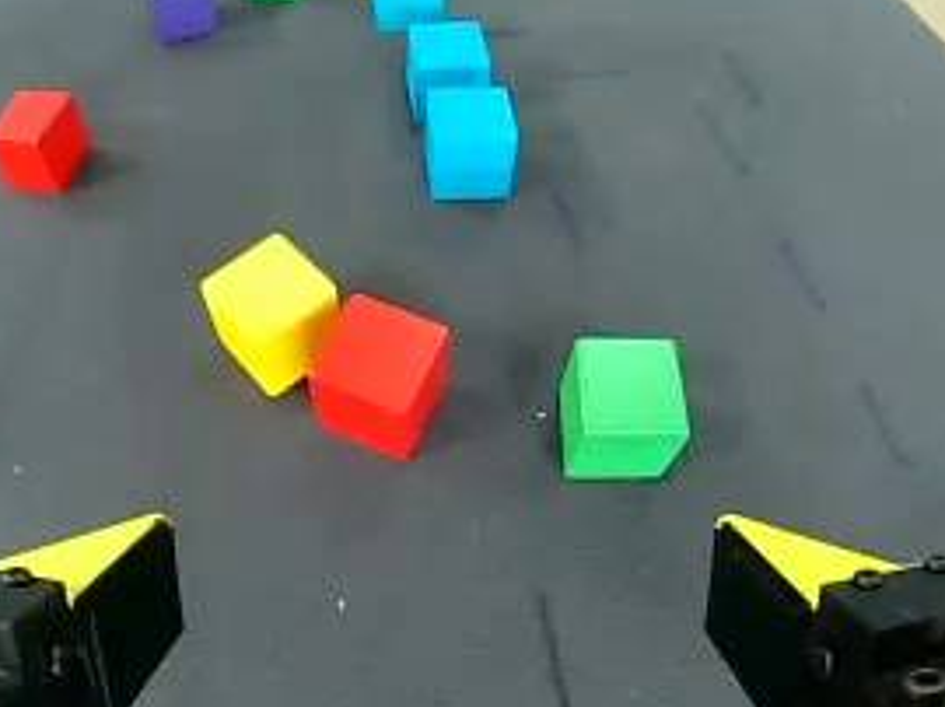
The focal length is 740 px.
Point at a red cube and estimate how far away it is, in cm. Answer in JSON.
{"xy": [383, 365], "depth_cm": 19.5}
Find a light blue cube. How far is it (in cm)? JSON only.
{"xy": [467, 120], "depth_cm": 25.8}
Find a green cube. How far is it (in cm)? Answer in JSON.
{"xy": [624, 407], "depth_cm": 19.0}
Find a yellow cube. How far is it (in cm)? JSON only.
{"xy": [274, 309], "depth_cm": 20.2}
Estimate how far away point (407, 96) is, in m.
0.312
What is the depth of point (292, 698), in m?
0.163
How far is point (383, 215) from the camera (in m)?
0.269
